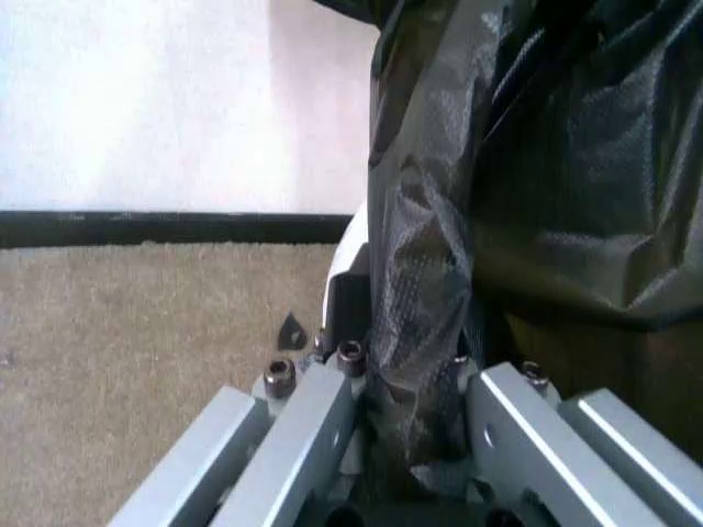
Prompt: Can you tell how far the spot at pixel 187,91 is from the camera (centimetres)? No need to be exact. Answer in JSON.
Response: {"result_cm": 43}

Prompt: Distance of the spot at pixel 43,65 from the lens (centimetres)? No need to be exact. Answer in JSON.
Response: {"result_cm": 38}

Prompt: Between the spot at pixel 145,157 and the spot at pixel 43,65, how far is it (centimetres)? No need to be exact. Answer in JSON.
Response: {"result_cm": 12}

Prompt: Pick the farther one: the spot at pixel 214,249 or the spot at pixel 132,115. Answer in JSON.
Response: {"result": "spot at pixel 214,249"}

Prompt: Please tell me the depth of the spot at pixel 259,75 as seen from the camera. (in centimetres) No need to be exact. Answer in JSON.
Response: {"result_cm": 43}

